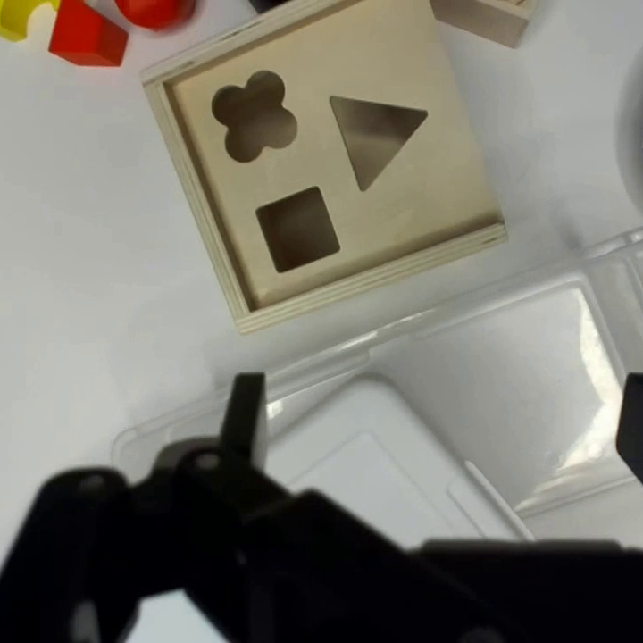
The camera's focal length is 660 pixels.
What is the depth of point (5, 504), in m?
0.530
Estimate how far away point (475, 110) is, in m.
0.426
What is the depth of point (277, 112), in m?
0.327
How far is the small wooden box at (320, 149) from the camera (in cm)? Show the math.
Physical span: about 14.0 cm
Edge pixels: (187, 197), (460, 99)
Span in pixels = sqrt((460 - 187)^2 + (197 - 99)^2) = 290 px
Distance = focal length * physical span / span in pixels = 660 * 14.0 / 290 = 31.9 cm
